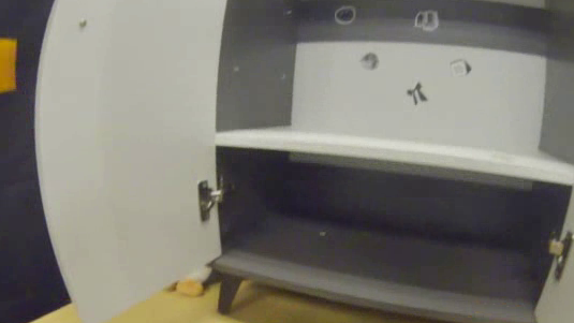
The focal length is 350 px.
### What's the distance from my viewpoint to the spot at (237, 174)?
A. 0.56 m
B. 1.02 m
A

### The spot at (468, 2) is how far from the camera?
A. 0.24 m
B. 0.36 m
C. 0.53 m
C

### Estimate the distance that separates the spot at (515, 33) and the spot at (498, 285).
A. 0.35 m
B. 0.51 m
B

